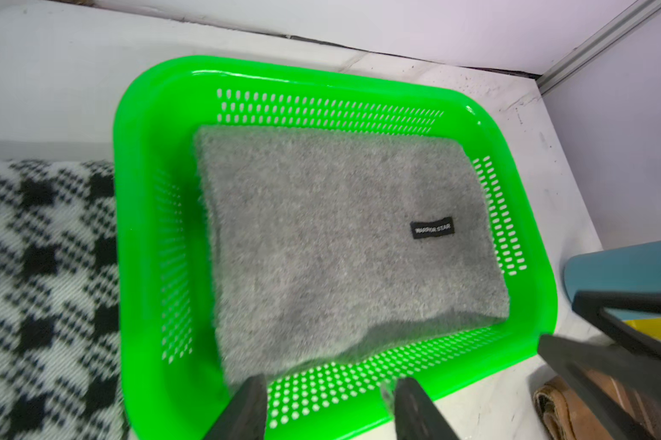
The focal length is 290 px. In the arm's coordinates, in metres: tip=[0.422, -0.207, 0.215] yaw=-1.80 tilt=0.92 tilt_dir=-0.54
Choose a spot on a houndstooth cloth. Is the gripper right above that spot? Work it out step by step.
Houndstooth cloth: at (20, 288)
Where the gripper would land: (259, 370)
Error right in the image ≈ -0.159 m
Error up in the image ≈ 0.049 m
Image right, in the arm's axes = (cos(yaw), sin(yaw)) = (cos(-1.80), sin(-1.80)) = (-0.227, -0.974)
Image up, in the arm's axes = (-sin(yaw), cos(yaw)) = (0.974, -0.227)
Move = error right × image right + error up × image up = -0.159 × (-0.227, -0.974) + 0.049 × (0.974, -0.227) = (0.084, 0.144) m
New position = tip + move = (0.422, -0.207) + (0.084, 0.144) = (0.506, -0.063) m
Length of the move = √(0.084² + 0.144²) = 0.167 m
Lined up (within 0.02 m)? 0.167 ≥ 0.02, so no
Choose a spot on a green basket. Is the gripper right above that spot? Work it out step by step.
Green basket: at (153, 164)
Where the gripper would land: (259, 370)
Error right in the image ≈ -0.095 m
Error up in the image ≈ 0.128 m
Image right, in the arm's axes = (cos(yaw), sin(yaw)) = (cos(-1.80), sin(-1.80)) = (-0.227, -0.974)
Image up, in the arm's axes = (-sin(yaw), cos(yaw)) = (0.974, -0.227)
Move = error right × image right + error up × image up = -0.095 × (-0.227, -0.974) + 0.128 × (0.974, -0.227) = (0.146, 0.063) m
New position = tip + move = (0.422, -0.207) + (0.146, 0.063) = (0.568, -0.144) m
Length of the move = √(0.146² + 0.063²) = 0.159 m
Lined up (within 0.02 m)? 0.159 ≥ 0.02, so no
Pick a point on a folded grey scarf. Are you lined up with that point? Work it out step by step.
Folded grey scarf: at (340, 253)
Where the gripper would land: (259, 370)
Error right in the image ≈ 0.052 m
Error up in the image ≈ 0.089 m
Image right, in the arm's axes = (cos(yaw), sin(yaw)) = (cos(-1.80), sin(-1.80)) = (-0.227, -0.974)
Image up, in the arm's axes = (-sin(yaw), cos(yaw)) = (0.974, -0.227)
Move = error right × image right + error up × image up = 0.052 × (-0.227, -0.974) + 0.089 × (0.974, -0.227) = (0.075, -0.071) m
New position = tip + move = (0.422, -0.207) + (0.075, -0.071) = (0.497, -0.278) m
Length of the move = √(0.075² + (-0.071)²) = 0.103 m
Lined up (within 0.02 m)? 0.103 ≥ 0.02, so no
